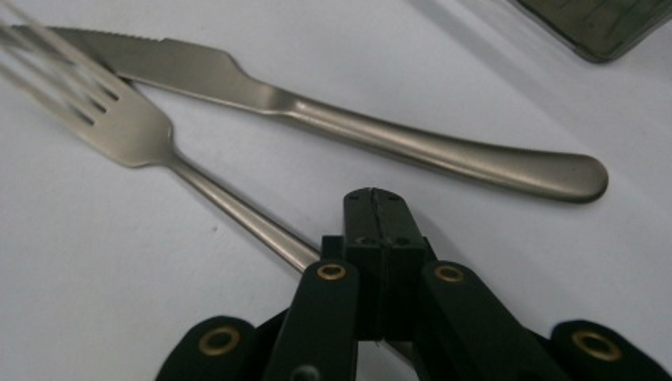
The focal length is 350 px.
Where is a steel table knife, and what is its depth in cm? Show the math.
Location: (186, 67)
Edge pixels: (57, 32), (604, 189)
Span in pixels = sqrt((604 - 57)**2 + (189 - 32)**2) = 569 px
Actual span ~ 20.2 cm
Depth = focal length * actual span / span in pixels = 350 * 20.2 / 569 = 12.4 cm
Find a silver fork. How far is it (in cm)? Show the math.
Location: (102, 108)
Edge pixels: (132, 167), (167, 117)
Span in pixels = sqrt((167 - 132)**2 + (167 - 117)**2) = 61 px
Actual span ~ 2.0 cm
Depth = focal length * actual span / span in pixels = 350 * 2.0 / 61 = 11.5 cm
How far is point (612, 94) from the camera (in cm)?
12.5
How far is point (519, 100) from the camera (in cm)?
12.4
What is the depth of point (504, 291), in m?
0.10
